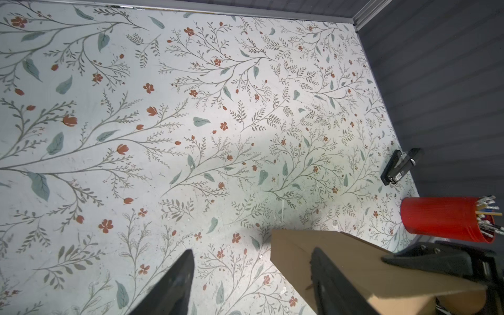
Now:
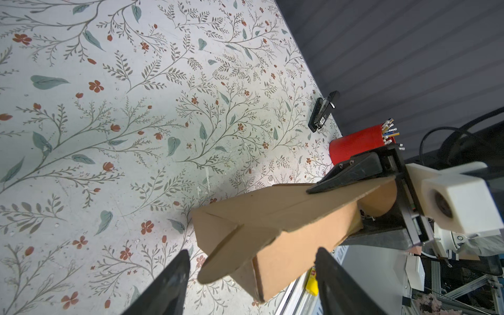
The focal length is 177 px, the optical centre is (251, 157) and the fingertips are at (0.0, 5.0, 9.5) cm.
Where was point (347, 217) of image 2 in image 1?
[421, 302]
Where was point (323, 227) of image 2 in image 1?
[396, 304]
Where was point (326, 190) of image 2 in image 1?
[402, 266]
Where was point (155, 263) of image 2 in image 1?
[236, 268]
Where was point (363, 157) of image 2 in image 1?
[453, 252]
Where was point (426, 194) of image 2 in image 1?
out of view
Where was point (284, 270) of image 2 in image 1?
out of view
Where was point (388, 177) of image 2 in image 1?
[478, 284]
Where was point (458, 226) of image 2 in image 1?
out of view
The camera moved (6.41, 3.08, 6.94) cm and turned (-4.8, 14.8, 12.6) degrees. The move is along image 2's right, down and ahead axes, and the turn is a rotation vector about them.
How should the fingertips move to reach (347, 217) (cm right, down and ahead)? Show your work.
Match in image 1: (421, 302)
Lens distortion: small, but non-square pixels can throw off triangulation
Estimated depth ≈ 17.8 cm
Right of the camera ≈ 9.7 cm
Down from the camera ≈ 5.7 cm
Offset = (right, down, depth) - fingertips = (9.7, 5.7, 17.8) - (0.0, 5.0, 9.5) = (9.7, 0.7, 8.3) cm
Is that point where the fingertips would close? no
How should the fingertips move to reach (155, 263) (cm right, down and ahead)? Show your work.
Match in image 1: (236, 268)
Lens distortion: small
With the camera's turn undone = (236, 268) rotated by (4.8, -14.8, -12.6) degrees = (214, 258)
Shift in x = 214 - 155 = 59 px
Pixels from centre = 214 - 251 = -37 px
Depth = (focal length × move right - pixels from centre × move ahead) / shift = (177 × 6.41 - (-37) × 6.94) / 59 = (1134.57 - (-256.78)) / 59 = 1391.35 / 59 = 23.6 cm
Right of the camera ≈ -12.9 cm
Down from the camera ≈ 13.2 cm
Offset = (right, down, depth) - fingertips = (-12.9, 13.2, 23.6) - (0.0, 5.0, 9.5) = (-12.9, 8.2, 14.1) cm
Is that point where the fingertips would close? no
